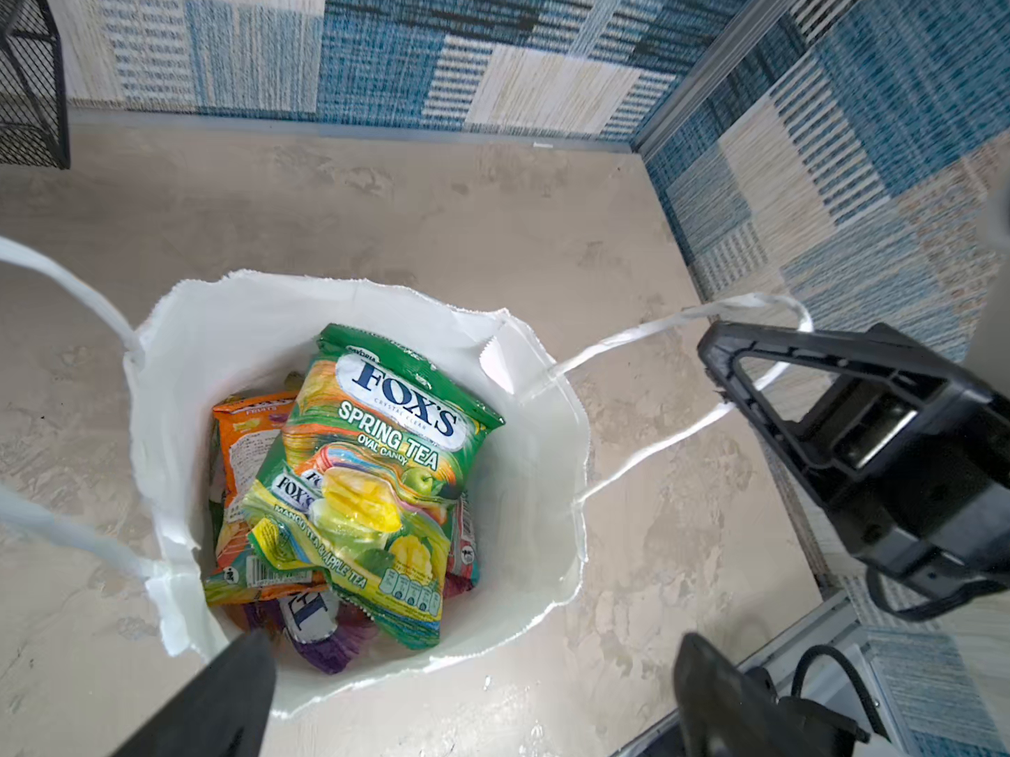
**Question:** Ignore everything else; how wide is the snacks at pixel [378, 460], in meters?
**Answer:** 0.129 meters or so.

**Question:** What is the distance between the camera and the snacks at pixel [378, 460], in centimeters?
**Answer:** Maybe 28.6 centimeters.

